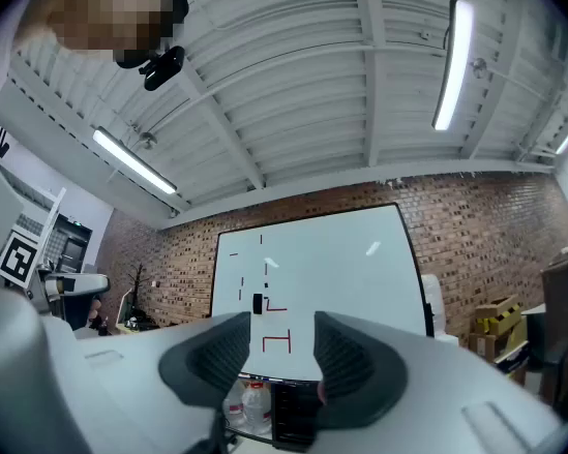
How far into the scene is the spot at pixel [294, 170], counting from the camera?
It's 2.17 m away.
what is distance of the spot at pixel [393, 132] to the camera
It's roughly 1.55 m from the lens.
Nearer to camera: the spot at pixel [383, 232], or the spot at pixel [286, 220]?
the spot at pixel [383, 232]
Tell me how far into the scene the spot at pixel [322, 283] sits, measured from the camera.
Roughly 0.75 m.
